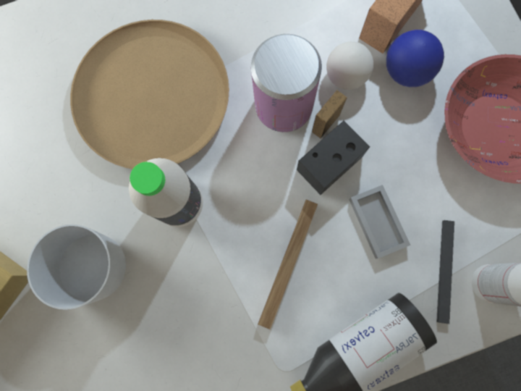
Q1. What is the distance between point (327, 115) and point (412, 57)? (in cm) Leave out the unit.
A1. 12.0

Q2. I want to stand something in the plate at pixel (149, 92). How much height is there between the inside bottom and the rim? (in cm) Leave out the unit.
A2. 1.3

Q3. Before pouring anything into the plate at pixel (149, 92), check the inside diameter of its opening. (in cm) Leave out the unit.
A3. 19.8

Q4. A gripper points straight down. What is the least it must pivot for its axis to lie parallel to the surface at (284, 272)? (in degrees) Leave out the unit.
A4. 90

